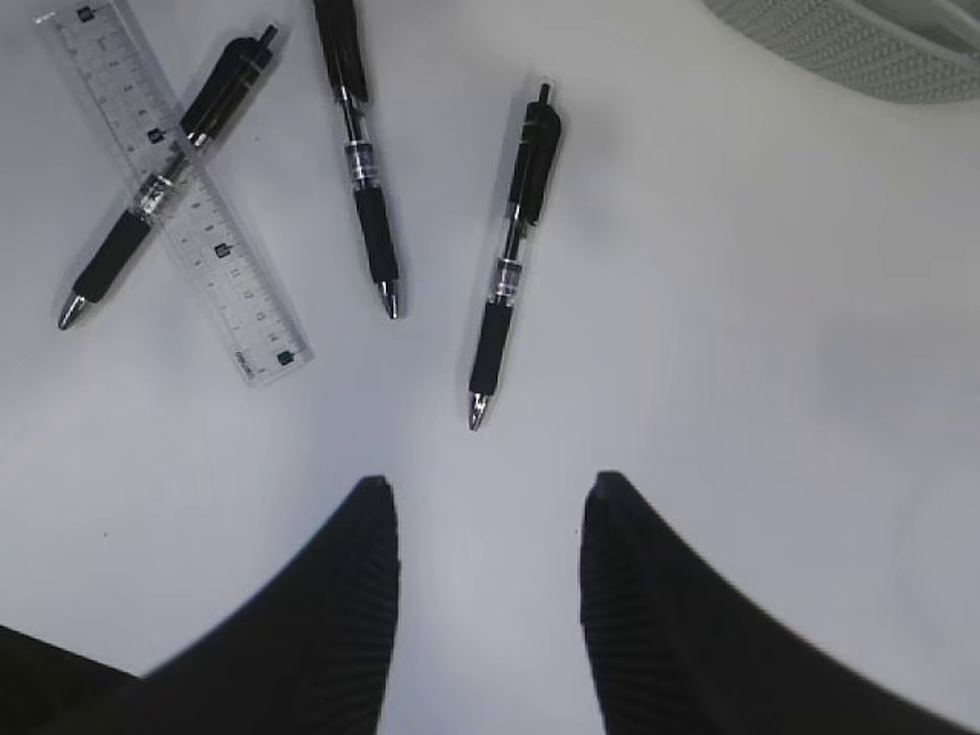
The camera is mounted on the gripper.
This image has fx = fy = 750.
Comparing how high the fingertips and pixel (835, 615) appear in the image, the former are higher.
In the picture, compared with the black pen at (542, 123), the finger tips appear lower.
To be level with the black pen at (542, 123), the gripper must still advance 0.22 metres.
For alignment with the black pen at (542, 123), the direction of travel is right.
